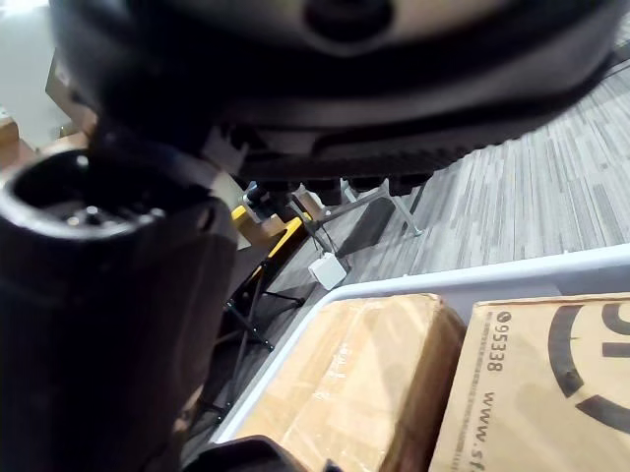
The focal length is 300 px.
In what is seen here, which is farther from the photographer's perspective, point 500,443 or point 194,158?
point 500,443

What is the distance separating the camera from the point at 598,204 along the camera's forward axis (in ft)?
2.893

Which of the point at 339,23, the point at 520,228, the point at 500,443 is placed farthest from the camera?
the point at 520,228

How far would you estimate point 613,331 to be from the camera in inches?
5.11

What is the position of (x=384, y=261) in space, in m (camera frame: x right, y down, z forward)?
(0.285, 0.089, 1.392)

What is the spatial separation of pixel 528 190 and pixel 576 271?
1.166 m

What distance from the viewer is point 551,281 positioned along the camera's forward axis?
186 millimetres

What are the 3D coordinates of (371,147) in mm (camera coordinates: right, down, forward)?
(10, -19, 59)

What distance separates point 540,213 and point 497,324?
1.058m

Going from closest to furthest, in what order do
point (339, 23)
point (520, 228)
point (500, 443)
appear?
point (339, 23) → point (500, 443) → point (520, 228)

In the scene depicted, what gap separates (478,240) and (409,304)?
102.3 centimetres

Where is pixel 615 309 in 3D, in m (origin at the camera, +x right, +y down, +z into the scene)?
(0.137, 0.031, 0.136)

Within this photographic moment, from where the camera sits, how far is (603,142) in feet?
3.497

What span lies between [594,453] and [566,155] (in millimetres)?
1404

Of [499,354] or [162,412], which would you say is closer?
[162,412]

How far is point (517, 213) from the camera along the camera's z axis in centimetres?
106.5

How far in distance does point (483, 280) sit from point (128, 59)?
0.765 feet

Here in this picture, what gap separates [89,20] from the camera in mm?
38

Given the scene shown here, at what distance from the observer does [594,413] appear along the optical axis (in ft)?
0.367

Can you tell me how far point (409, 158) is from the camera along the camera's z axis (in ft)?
0.211

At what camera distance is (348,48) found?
0.042m

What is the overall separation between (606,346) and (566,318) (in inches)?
0.86

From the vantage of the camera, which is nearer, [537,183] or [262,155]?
[262,155]
